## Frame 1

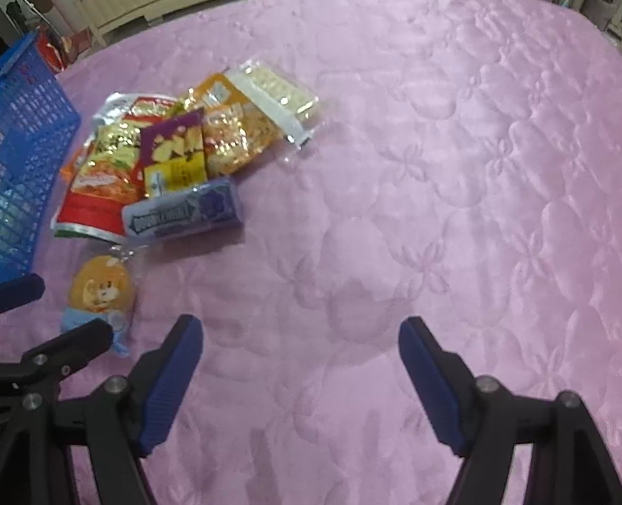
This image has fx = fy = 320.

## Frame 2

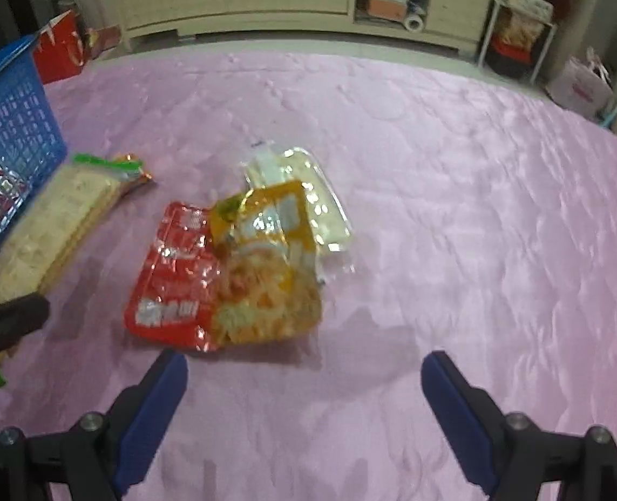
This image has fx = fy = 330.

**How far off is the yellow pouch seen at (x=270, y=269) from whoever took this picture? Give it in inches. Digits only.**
6.7

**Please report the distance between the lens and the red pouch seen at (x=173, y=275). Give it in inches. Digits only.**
6.9

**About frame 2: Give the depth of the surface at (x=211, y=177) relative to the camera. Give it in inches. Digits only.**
8.9

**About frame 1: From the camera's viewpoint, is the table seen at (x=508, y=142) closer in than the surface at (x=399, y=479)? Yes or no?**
No

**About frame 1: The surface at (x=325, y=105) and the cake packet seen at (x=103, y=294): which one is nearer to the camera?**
cake packet seen at (x=103, y=294)

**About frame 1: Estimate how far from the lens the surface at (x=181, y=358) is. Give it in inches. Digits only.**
3.7

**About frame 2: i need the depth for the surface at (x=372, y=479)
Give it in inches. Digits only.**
5.0

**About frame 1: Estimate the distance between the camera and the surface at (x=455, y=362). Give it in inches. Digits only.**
3.3

